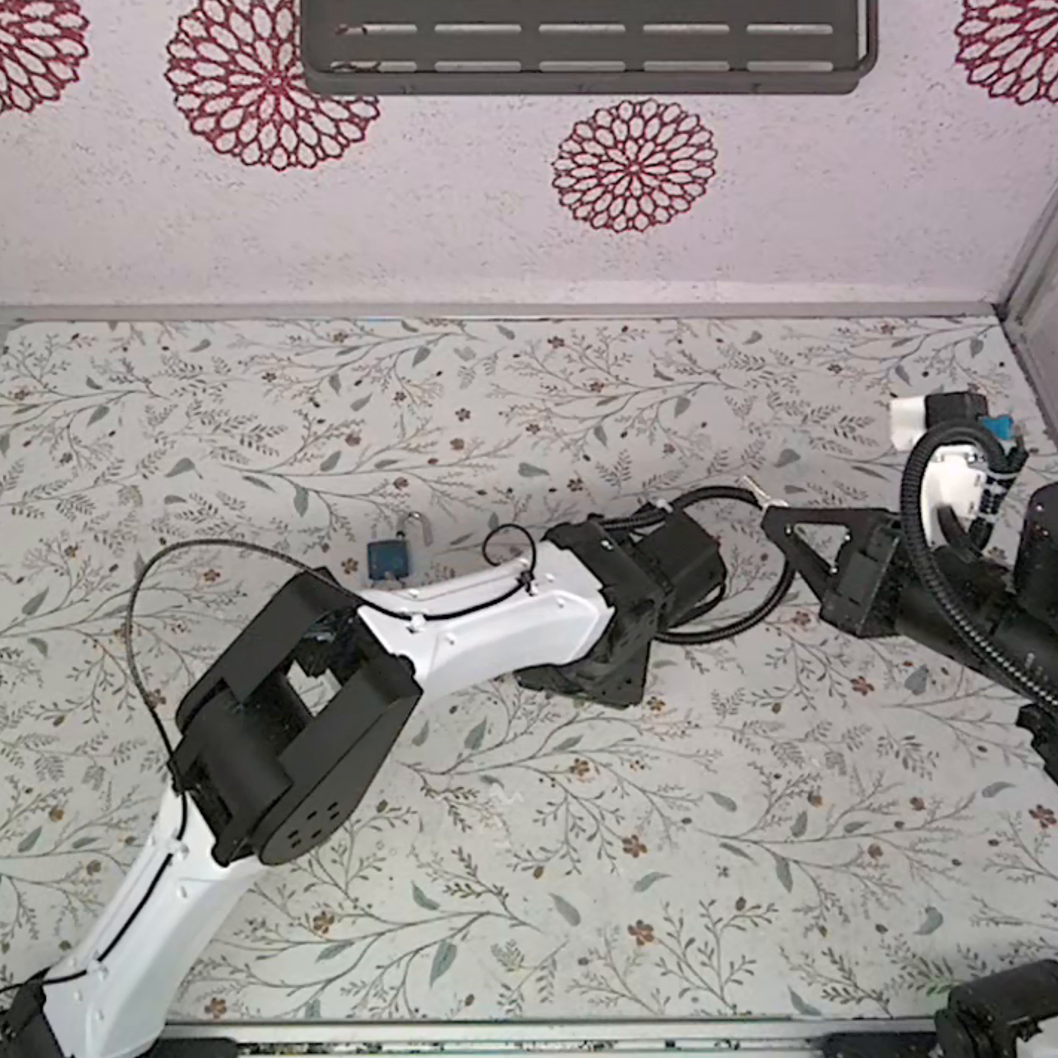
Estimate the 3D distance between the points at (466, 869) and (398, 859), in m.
0.054
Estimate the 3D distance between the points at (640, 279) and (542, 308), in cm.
11.7
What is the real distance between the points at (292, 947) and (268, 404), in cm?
53.4
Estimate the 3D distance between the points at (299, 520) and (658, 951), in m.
0.485
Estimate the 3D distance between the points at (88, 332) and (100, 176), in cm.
17.6
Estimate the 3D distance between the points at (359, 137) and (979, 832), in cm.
82.9
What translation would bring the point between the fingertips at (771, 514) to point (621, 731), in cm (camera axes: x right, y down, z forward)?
-6.2, 20.1, 22.0
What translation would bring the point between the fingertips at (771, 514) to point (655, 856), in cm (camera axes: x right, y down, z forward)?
-4.6, 27.9, 15.2
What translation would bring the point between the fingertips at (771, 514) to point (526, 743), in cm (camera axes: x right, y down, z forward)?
-14.2, 20.8, 20.9
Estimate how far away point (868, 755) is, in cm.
91.6
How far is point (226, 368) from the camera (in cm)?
118.7
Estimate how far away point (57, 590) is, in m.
1.015
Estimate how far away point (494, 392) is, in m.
1.165
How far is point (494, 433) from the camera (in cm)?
113.7
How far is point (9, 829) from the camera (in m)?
0.874
